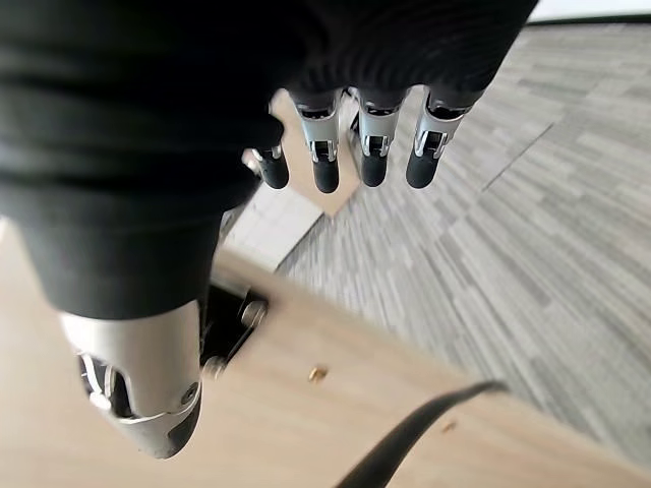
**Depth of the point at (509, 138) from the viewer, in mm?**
1170

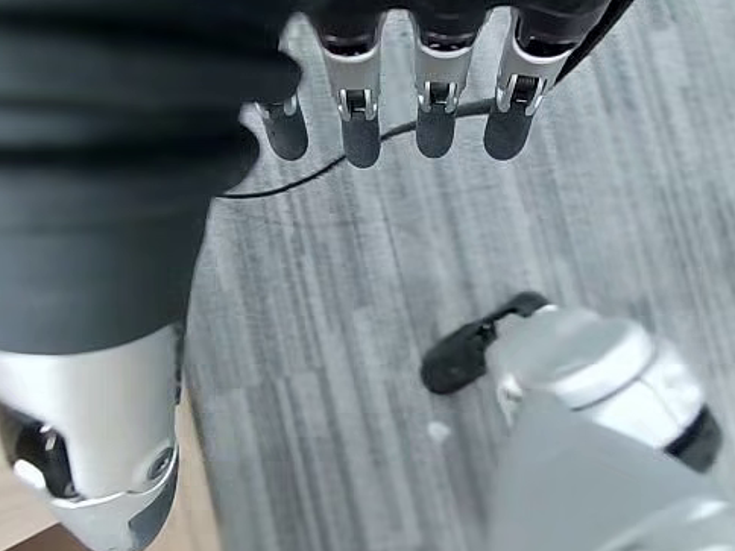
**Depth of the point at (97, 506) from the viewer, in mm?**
85

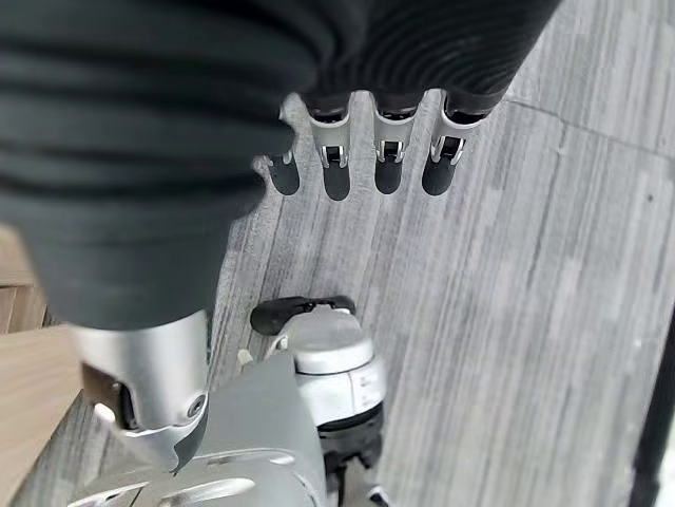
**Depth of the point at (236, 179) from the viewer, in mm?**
60

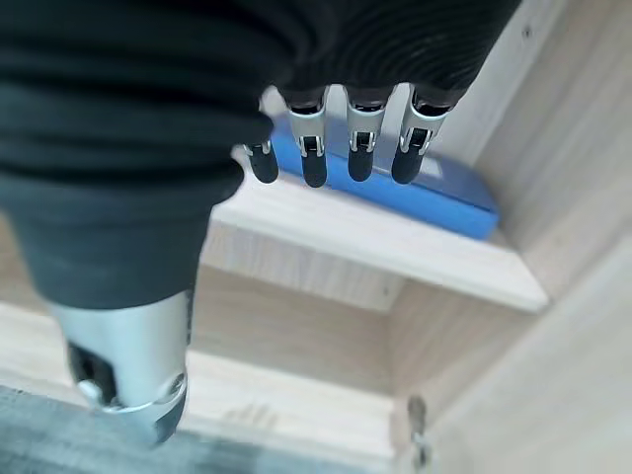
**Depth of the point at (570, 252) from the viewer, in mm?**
265

